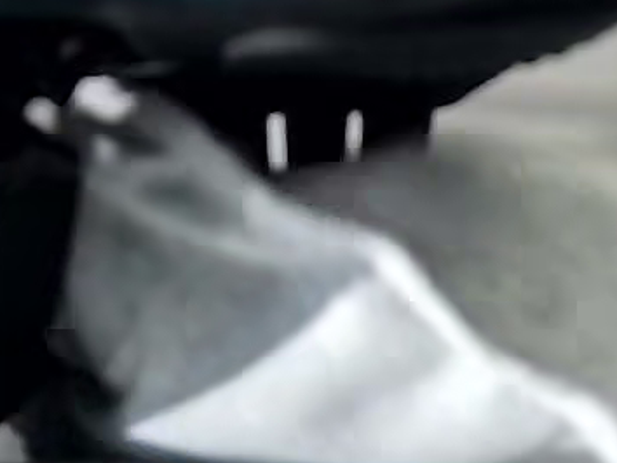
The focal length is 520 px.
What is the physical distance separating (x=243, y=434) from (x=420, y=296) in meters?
0.036

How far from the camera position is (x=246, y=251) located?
0.085m

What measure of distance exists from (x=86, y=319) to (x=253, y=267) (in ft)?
0.093

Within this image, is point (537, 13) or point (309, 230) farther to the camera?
point (309, 230)

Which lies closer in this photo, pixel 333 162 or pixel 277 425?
pixel 277 425

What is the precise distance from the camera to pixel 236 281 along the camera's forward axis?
0.086 metres

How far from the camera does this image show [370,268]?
0.081 m

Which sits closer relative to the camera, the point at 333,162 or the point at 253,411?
the point at 253,411

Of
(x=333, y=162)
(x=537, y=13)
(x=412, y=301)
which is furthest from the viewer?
(x=333, y=162)

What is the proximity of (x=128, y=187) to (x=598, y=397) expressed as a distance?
8.5 centimetres

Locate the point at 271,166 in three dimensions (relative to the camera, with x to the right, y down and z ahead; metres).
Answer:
(-0.008, -0.014, 0.108)

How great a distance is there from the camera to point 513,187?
0.130m

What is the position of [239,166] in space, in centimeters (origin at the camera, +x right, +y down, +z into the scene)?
(-1.1, -1.1, 8.5)

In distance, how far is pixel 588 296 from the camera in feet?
0.377

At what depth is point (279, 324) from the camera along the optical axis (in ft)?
0.273

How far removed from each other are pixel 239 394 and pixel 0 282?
38 millimetres

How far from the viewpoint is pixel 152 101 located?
82 mm

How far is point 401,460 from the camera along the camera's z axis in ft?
0.284

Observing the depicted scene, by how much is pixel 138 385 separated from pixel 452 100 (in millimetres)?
68

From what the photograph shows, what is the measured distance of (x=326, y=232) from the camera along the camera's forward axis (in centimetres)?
8.1

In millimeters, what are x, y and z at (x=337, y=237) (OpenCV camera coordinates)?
(4, 1, 81)

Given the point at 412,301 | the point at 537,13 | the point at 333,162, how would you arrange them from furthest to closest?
the point at 333,162, the point at 412,301, the point at 537,13
